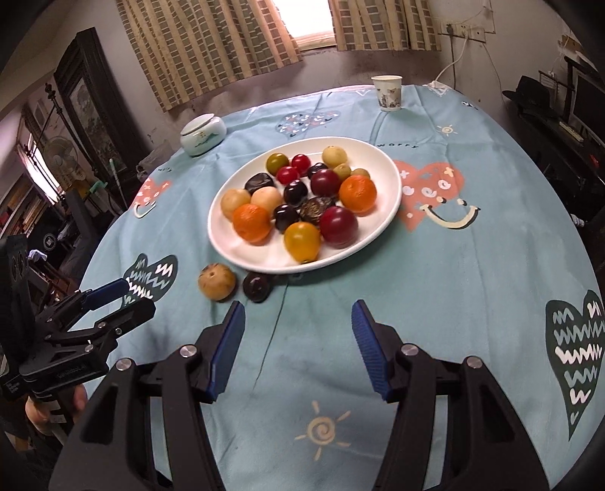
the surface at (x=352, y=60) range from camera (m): 0.835
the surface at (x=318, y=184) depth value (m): 0.279
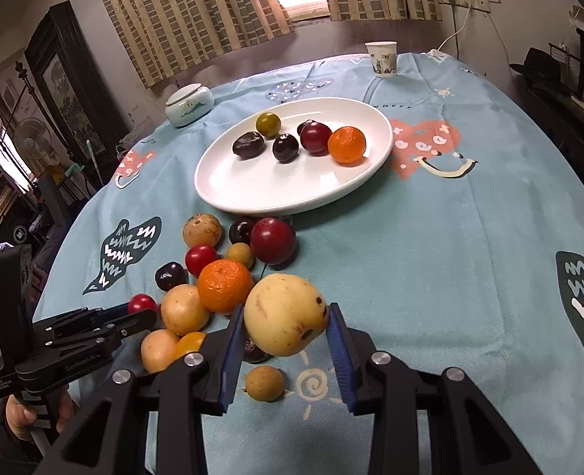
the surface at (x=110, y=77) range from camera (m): 1.108
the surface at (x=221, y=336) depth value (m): 0.091
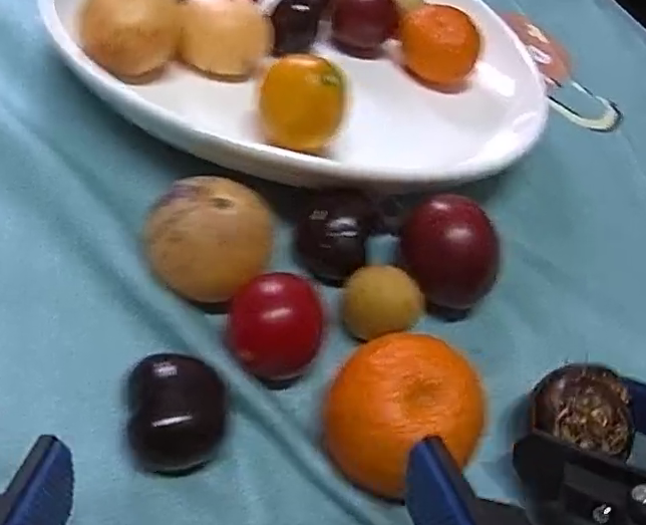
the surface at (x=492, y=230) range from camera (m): 0.219
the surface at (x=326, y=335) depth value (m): 0.188
